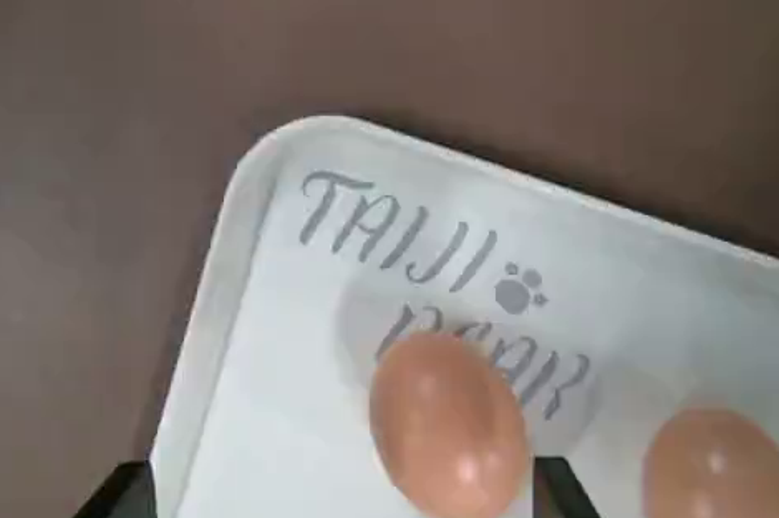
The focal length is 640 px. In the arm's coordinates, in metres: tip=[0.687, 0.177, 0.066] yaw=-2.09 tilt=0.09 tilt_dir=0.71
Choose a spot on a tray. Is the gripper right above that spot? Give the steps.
Tray: at (362, 234)
Spot straight below the gripper: (364, 418)
Error right in the image ≈ -0.003 m
Error up in the image ≈ 0.052 m
Image right, in the arm's axes = (cos(yaw), sin(yaw)) = (cos(-2.09), sin(-2.09)) = (-0.496, -0.868)
Image up, in the arm's axes = (-sin(yaw), cos(yaw)) = (0.868, -0.496)
Move = error right × image right + error up × image up = -0.003 × (-0.496, -0.868) + 0.052 × (0.868, -0.496) = (0.047, -0.023) m
Target = tip + move = (0.687, 0.177) + (0.047, -0.023) = (0.734, 0.154) m
Distance to move = √(0.047² + (-0.023)²) = 0.052 m
Lined up (within 0.02 m)? 0.052 ≥ 0.02, so no
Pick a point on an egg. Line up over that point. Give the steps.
Egg: at (443, 409)
Spot straight below the gripper: (364, 418)
Error right in the image ≈ 0.023 m
Error up in the image ≈ 0.008 m
Image right, in the arm's axes = (cos(yaw), sin(yaw)) = (cos(-2.09), sin(-2.09)) = (-0.496, -0.868)
Image up, in the arm's axes = (-sin(yaw), cos(yaw)) = (0.868, -0.496)
Move = error right × image right + error up × image up = 0.023 × (-0.496, -0.868) + 0.008 × (0.868, -0.496) = (-0.004, -0.024) m
Target = tip + move = (0.687, 0.177) + (-0.004, -0.024) = (0.683, 0.153) m
Distance to move = √((-0.004)² + (-0.024)²) = 0.024 m
Already lined up (within 0.02 m)? 0.024 ≥ 0.02, so no
